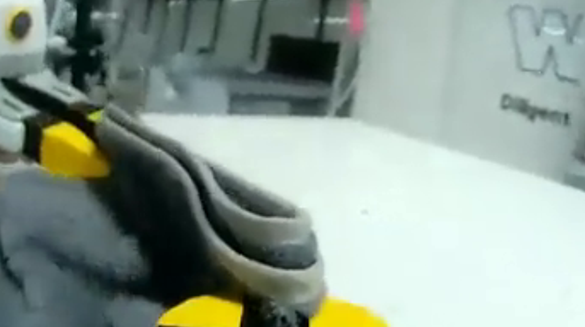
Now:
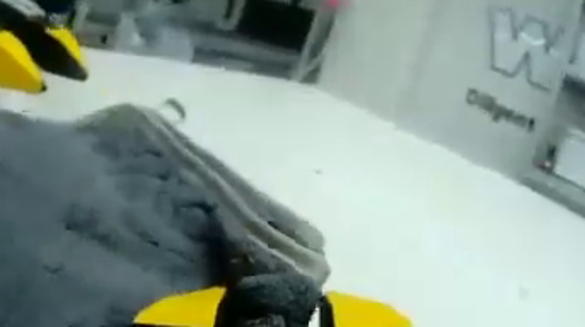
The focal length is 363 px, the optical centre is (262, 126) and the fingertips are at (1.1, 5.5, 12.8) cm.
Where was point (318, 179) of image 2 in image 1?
[364, 218]
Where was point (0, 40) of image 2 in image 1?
[61, 134]
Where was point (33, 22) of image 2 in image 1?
[76, 110]
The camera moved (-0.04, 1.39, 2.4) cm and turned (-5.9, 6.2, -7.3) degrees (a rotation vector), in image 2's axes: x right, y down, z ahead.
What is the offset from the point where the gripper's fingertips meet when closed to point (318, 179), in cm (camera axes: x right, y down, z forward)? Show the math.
Same point in image 1: (364, 218)
Lens distortion: small
With the camera's turn undone = (364, 218) rotated by (5.9, -6.2, 7.3) degrees = (312, 187)
Disparity in y = 187 - 179 = 8 px, too small to triangulate
Depth by eye ~ 34.3 cm
Right of the camera = (x - centre x) * depth / focal length = (318 - 262) * 34.3 / 363 = 5.3 cm
Down from the camera = (y - centre y) * depth / focal length = (179 - 126) * 34.3 / 363 = 5.0 cm
Offset = (right, down, depth) - fingertips = (5.3, 5.0, 34.3) - (1.1, 5.5, 12.8) = (4.2, -0.5, 21.5) cm
Would closing now pinch that exact spot? no
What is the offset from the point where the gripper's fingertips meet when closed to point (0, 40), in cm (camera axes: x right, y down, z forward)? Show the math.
Same point in image 1: (61, 134)
Lens distortion: too large to triangulate
Depth by eye ~ 15.9 cm
Right of the camera ~ -14.6 cm
Down from the camera ~ -4.8 cm
Offset = (right, down, depth) - fingertips = (-14.6, -4.8, 15.9) - (1.1, 5.5, 12.8) = (-15.7, -10.3, 3.1) cm
Would closing now pinch that exact spot? no
